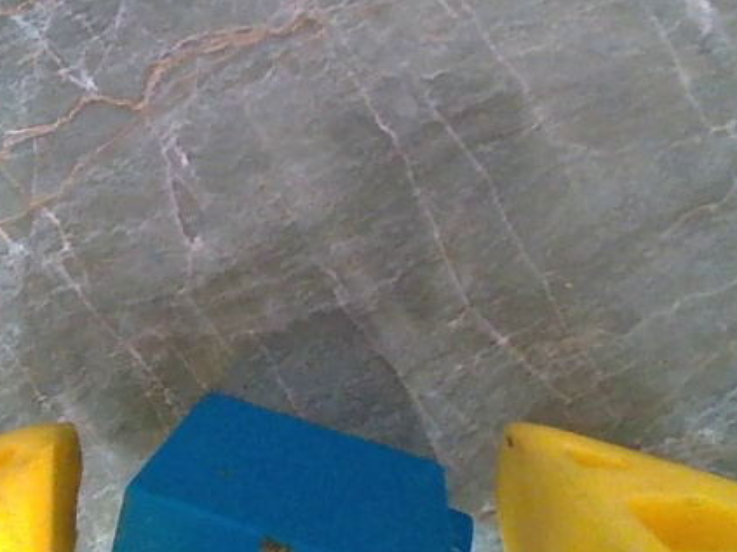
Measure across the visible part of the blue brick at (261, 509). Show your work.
Actual span ≈ 4.2 cm
Endpoints: (122, 509), (455, 509)
Span in pixels = 455 − 122 = 333 px
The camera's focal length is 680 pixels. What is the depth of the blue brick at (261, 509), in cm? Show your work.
Depth = focal length × actual span ÷ span in pixels = 680 × 4.2 ÷ 333 = 8.6 cm
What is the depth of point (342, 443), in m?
0.099
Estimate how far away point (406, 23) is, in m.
0.098
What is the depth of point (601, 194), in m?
0.095
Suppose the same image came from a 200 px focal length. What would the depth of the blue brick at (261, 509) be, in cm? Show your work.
Depth = focal length × actual span ÷ span in pixels = 200 × 4.2 ÷ 333 = 2.5 cm
